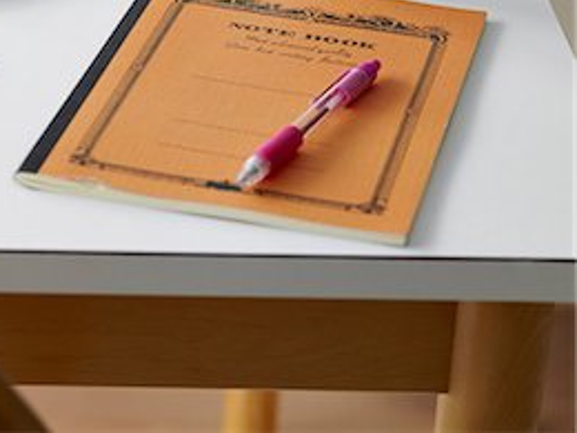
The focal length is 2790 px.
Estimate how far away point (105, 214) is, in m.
1.11
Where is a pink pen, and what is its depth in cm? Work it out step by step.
Pixel: (307, 123)
Edges: (238, 183), (378, 61)
Size in the image = √((378 − 238)² + (183 − 61)²) = 186 px
Actual size ≈ 7.5 cm
Distance = focal length × actual size / size in the image = 2790 × 7.5 / 186 = 112.5 cm
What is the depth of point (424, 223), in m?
1.11
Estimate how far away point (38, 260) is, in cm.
108.8
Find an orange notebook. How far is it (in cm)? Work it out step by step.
Pixel: (254, 89)
Edges: (49, 125), (458, 89)
Size in the image = √((458 − 49)² + (125 − 89)²) = 411 px
Actual size ≈ 17.4 cm
Distance = focal length × actual size / size in the image = 2790 × 17.4 / 411 = 118.1 cm
